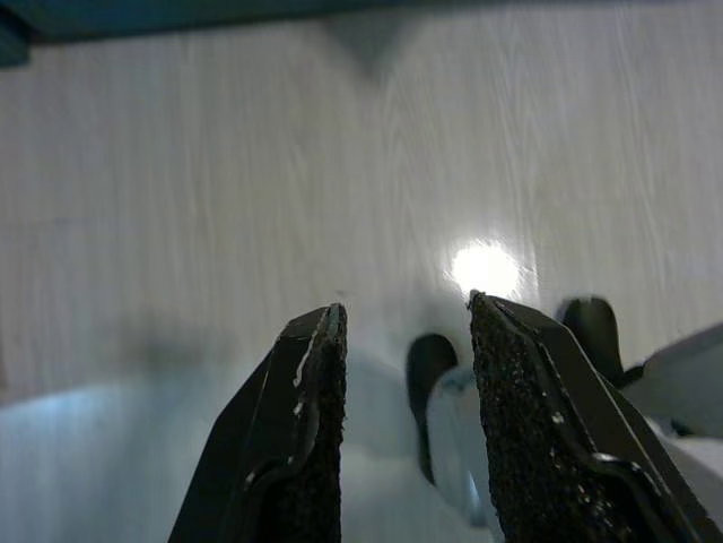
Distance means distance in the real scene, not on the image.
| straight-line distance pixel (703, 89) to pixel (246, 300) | 0.711m. |
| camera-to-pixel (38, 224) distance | 0.602m. |
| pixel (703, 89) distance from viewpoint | 0.657m. |
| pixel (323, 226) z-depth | 0.616m. |
